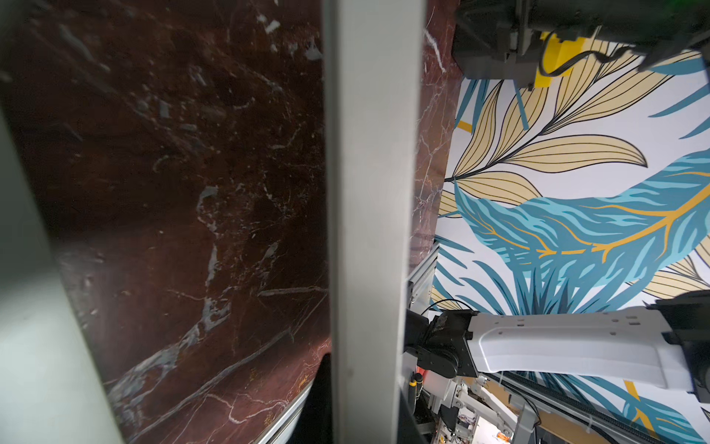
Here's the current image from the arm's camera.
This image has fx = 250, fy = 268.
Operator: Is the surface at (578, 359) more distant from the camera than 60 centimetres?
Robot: No.
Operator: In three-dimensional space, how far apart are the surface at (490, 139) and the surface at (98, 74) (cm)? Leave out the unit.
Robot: 64.7
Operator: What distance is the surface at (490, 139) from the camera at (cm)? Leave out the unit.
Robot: 57.6
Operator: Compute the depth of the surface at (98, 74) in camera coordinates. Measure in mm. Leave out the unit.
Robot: 98
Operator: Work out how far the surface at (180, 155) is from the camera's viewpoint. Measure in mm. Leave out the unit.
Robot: 127
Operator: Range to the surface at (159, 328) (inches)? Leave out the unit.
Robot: 5.4
